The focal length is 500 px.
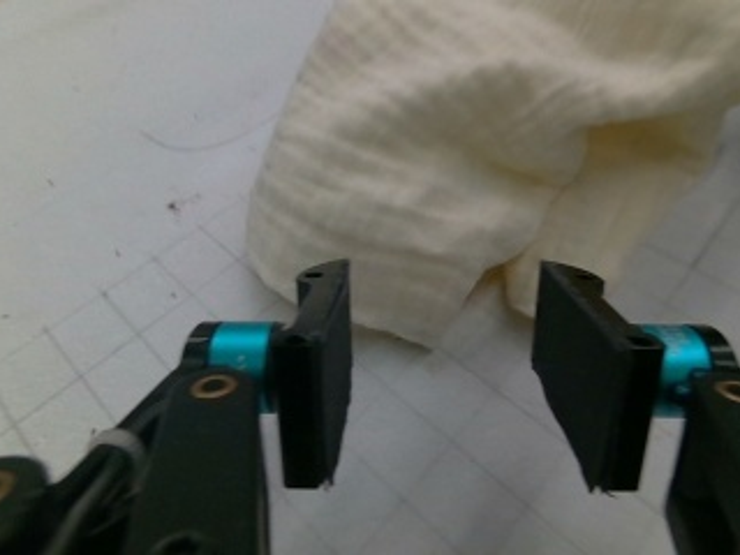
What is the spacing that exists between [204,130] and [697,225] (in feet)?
0.667

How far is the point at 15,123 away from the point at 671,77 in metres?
0.269

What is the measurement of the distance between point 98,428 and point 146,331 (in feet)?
0.105

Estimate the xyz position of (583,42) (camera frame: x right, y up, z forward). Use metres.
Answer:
(0.059, 0.065, 0.134)

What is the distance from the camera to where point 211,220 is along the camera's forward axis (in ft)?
0.628

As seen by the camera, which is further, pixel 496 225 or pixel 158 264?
pixel 158 264

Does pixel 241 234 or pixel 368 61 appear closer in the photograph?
pixel 368 61

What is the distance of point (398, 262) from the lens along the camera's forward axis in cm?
14.1

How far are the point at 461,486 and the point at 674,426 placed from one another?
0.183 feet

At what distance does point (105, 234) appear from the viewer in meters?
0.191

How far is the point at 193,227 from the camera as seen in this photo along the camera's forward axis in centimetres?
19.0

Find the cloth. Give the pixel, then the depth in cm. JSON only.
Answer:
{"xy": [505, 139], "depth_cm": 13.6}

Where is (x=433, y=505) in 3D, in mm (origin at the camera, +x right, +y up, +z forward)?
(16, -57, 125)

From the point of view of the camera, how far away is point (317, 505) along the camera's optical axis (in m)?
0.127

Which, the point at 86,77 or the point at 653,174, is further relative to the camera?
the point at 86,77

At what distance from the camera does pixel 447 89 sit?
133mm

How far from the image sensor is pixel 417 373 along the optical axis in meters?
0.147

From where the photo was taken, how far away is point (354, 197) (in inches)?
5.58
